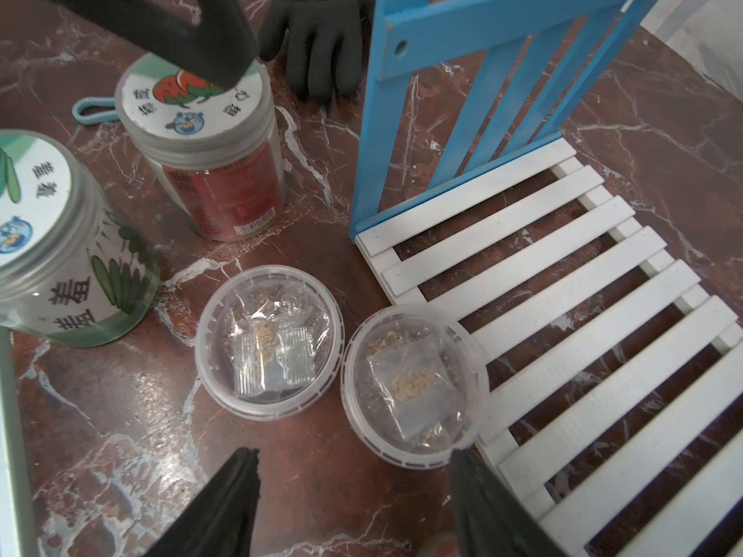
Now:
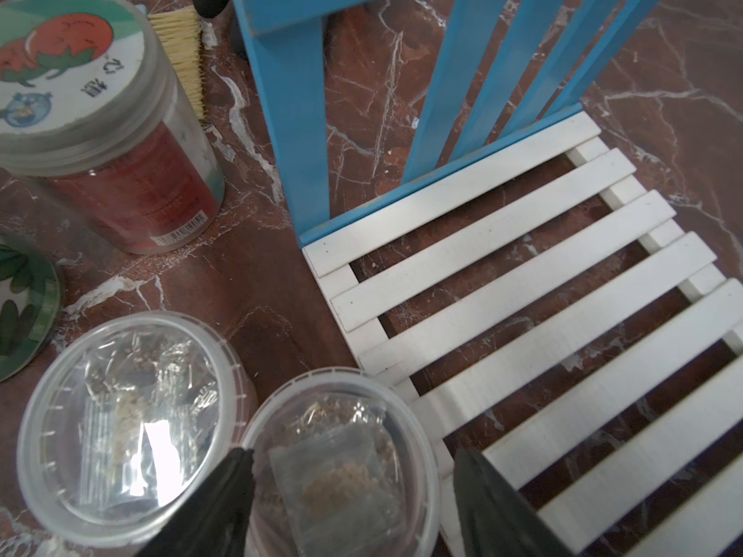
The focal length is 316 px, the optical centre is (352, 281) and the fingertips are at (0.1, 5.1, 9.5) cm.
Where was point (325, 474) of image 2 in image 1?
[406, 373]
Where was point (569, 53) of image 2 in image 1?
[552, 96]
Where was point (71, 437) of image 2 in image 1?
[220, 351]
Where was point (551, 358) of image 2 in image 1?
[546, 318]
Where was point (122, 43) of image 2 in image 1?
[246, 80]
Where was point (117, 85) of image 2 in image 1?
[248, 108]
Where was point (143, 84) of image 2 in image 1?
[264, 108]
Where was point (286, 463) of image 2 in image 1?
[380, 365]
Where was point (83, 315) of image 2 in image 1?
[178, 288]
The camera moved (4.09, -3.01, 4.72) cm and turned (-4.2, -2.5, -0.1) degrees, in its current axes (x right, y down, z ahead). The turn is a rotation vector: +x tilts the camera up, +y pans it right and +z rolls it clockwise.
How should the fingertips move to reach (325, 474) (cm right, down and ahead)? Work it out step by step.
Same point in image 1: (406, 373)
Lens distortion: small
With the camera's turn undone = (406, 373) rotated by (4.2, 2.5, 0.1) degrees = (419, 349)
Parallax in y = 349 - 474 = -125 px
Pixels from centre = 349 - 281 = 68 px
Depth = (focal length * move down - pixels from centre * move ahead) / parallax = (316 * (-3.01) - 68 * 4.72) / (-125) = (-951.16 - 320.96) / (-125) = -1272.12 / (-125) = 10.2 cm
Right of the camera: about -0.9 cm
Down from the camera: about 5.8 cm
Offset = (right, down, depth) - fingertips = (-0.9, 5.8, 10.2) - (0.1, 5.1, 9.5) = (-1.0, 0.7, 0.7) cm
Would closing now pinch that exact spot? yes
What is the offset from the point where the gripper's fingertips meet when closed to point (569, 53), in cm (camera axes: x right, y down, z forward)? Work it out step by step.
Same point in image 1: (552, 96)
Lens distortion: small, but non-square pixels can throw off triangulation
Estimated depth: about 15.9 cm
Right of the camera: about 10.9 cm
Down from the camera: about -10.7 cm
Offset = (right, down, depth) - fingertips = (10.9, -10.7, 15.9) - (0.1, 5.1, 9.5) = (10.8, -15.8, 6.4) cm
Would closing now pinch that exact spot? no
